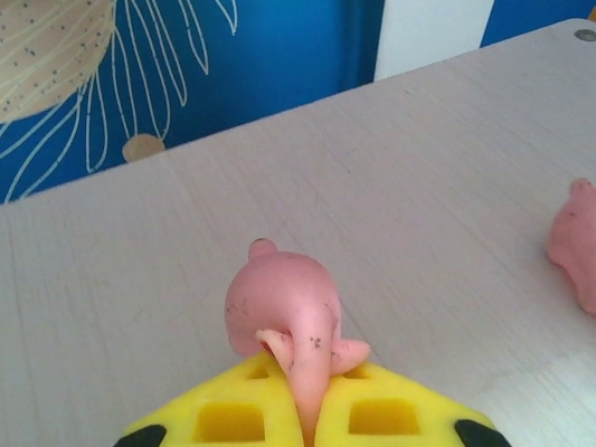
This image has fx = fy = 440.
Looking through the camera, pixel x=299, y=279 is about 8.6 centimetres away.
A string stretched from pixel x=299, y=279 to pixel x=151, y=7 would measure 28.9 centimetres.
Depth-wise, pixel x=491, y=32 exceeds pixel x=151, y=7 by 13.8 centimetres.
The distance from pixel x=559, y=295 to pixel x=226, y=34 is 29.6 centimetres.
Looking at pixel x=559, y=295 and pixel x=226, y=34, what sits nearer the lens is pixel x=559, y=295.
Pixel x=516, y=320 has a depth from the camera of 13.2 centimetres.
